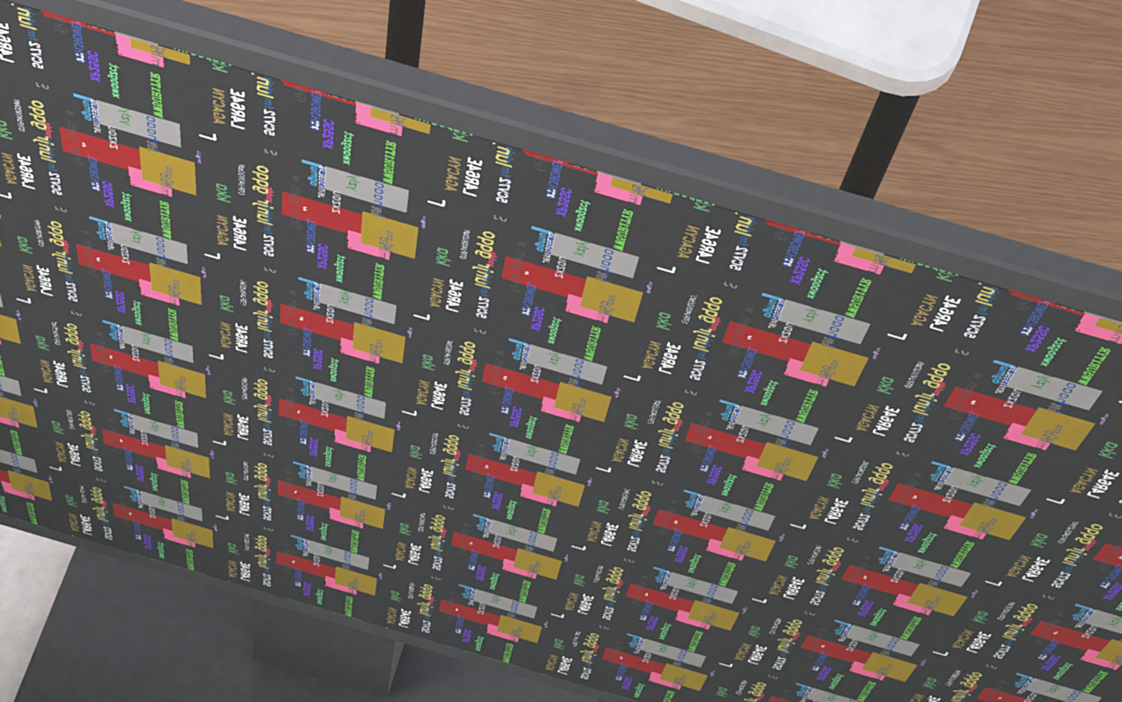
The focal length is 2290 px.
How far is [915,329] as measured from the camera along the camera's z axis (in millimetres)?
547

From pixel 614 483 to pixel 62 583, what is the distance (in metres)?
0.331

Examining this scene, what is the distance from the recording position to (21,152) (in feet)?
1.920

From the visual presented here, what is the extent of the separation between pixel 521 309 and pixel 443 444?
0.092 meters

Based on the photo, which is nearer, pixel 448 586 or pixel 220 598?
pixel 448 586

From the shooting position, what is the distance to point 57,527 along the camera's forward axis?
806 mm

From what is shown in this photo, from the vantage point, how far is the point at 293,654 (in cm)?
88.5

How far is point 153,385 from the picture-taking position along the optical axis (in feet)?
2.246

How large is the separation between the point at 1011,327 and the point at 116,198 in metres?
0.231

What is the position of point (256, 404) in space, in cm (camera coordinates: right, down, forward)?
(-9.0, 1.6, 67.8)

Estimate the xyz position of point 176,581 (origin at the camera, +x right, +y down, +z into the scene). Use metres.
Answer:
(-0.153, 0.092, 0.913)

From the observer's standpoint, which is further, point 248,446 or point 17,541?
point 17,541

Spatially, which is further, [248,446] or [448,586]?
[448,586]

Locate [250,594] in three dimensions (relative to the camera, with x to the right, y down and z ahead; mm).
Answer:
(-111, 87, 815)

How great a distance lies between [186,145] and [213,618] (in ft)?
1.257

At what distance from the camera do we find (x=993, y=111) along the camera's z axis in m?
2.181

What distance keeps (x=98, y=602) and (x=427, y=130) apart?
0.434 m

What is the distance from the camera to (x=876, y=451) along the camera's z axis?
604 millimetres

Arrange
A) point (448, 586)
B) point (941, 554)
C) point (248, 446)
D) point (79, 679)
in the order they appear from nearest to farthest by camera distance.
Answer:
1. point (941, 554)
2. point (248, 446)
3. point (448, 586)
4. point (79, 679)

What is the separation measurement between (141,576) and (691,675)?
255mm

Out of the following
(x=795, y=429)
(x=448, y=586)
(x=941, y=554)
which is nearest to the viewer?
(x=795, y=429)

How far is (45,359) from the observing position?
27.11 inches

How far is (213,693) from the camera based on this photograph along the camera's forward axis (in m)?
0.893
